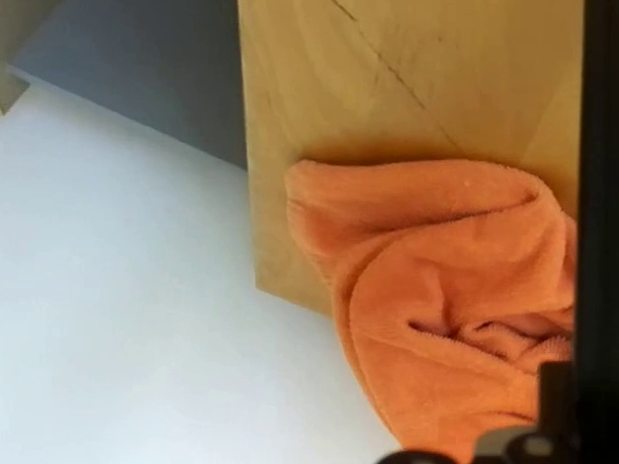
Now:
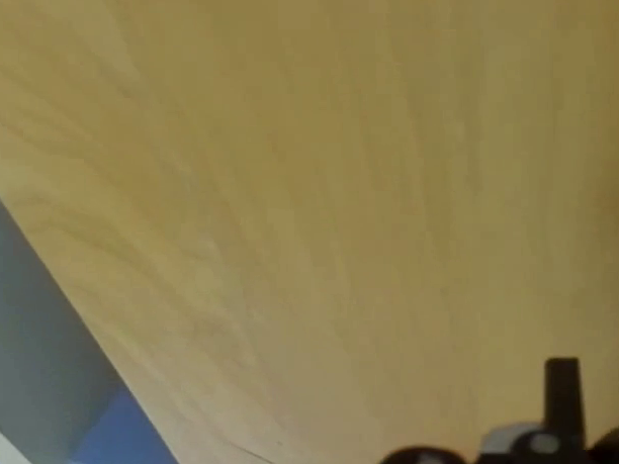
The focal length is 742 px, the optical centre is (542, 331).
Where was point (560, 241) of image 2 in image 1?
out of view
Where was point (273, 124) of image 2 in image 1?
out of view
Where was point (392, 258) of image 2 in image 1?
out of view
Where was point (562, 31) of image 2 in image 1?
out of view
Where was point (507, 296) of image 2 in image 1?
out of view
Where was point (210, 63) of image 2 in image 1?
out of view
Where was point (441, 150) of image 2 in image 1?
out of view
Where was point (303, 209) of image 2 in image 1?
out of view
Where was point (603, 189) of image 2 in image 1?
out of view
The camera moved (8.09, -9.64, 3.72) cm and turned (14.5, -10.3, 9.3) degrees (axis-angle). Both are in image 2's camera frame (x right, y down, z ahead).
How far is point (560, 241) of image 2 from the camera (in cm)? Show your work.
Same point in image 1: out of view, so can't triangulate
Depth by eye ≈ 17.3 cm
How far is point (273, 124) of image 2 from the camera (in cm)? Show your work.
Same point in image 1: out of view, so can't triangulate
Depth by eye ≈ 16.5 cm
